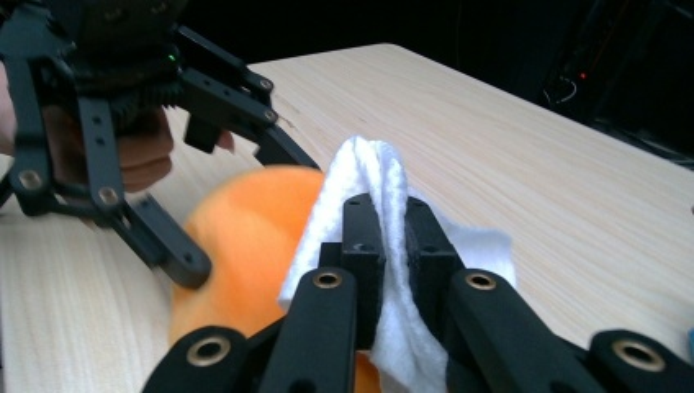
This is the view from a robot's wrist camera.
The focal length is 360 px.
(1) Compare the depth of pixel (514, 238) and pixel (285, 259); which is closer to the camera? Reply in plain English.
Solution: The nearer one is pixel (285, 259).
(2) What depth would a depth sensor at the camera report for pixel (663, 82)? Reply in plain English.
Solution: I'd say 136 centimetres.
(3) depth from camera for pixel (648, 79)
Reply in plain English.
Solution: Somewhere near 134 centimetres.
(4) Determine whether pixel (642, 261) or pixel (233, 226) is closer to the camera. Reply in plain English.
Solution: Looks like pixel (233, 226).
